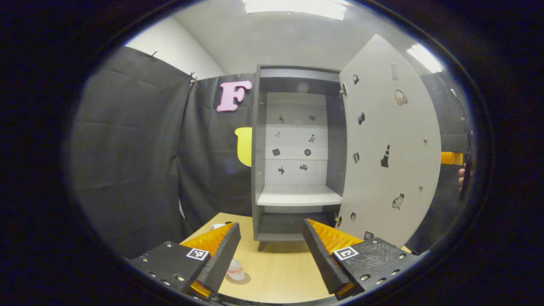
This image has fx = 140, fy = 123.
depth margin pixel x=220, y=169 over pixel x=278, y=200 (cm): 44
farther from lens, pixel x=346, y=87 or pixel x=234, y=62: pixel x=234, y=62
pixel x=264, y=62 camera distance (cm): 213
